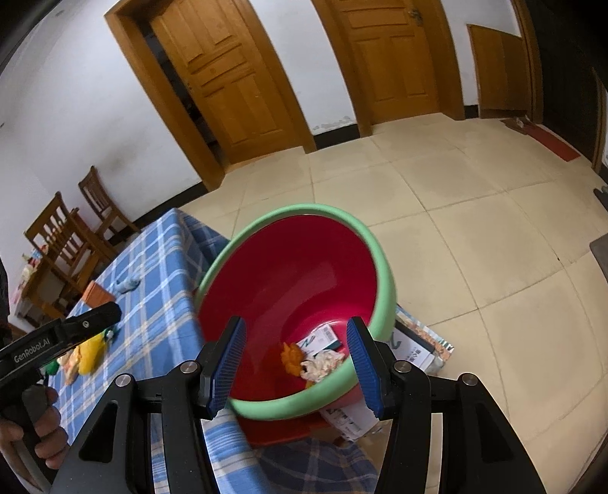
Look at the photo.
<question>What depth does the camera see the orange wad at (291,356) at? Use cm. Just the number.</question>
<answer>38.5</answer>
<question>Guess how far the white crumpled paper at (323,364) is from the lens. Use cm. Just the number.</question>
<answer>35.0</answer>
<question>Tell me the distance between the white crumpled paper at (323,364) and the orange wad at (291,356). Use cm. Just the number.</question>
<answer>6.4</answer>
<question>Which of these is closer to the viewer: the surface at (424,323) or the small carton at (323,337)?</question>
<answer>small carton at (323,337)</answer>
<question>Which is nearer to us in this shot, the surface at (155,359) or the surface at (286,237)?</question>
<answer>surface at (155,359)</answer>
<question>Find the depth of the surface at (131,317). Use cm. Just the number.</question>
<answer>25.1</answer>
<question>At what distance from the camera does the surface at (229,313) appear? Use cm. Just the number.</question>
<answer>32.5</answer>
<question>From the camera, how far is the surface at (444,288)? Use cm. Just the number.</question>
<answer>67.8</answer>
